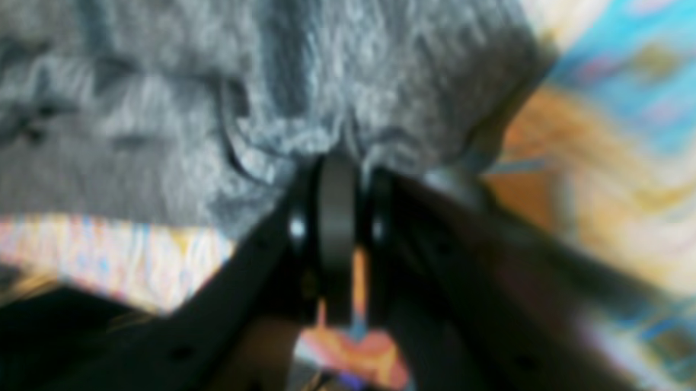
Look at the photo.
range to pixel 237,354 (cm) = 6.2
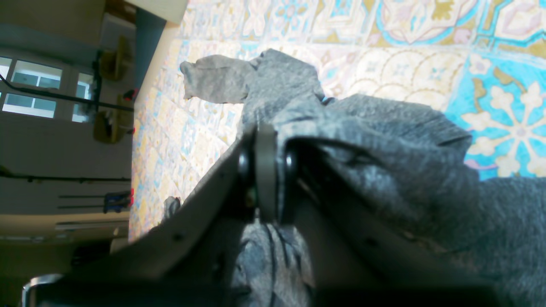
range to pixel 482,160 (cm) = 15.4
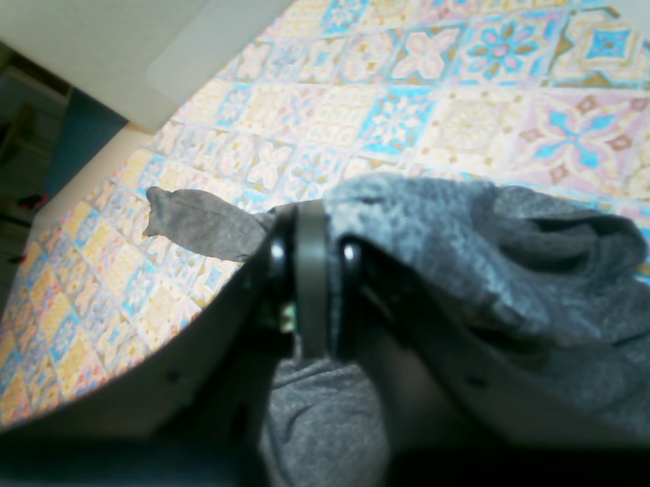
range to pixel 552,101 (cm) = 32.7
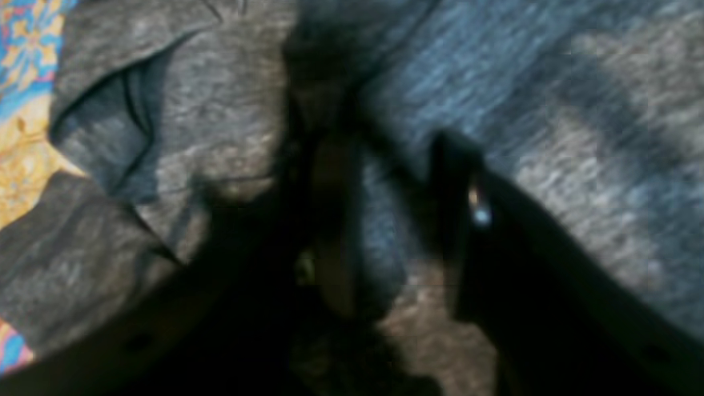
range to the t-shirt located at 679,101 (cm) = 8.6
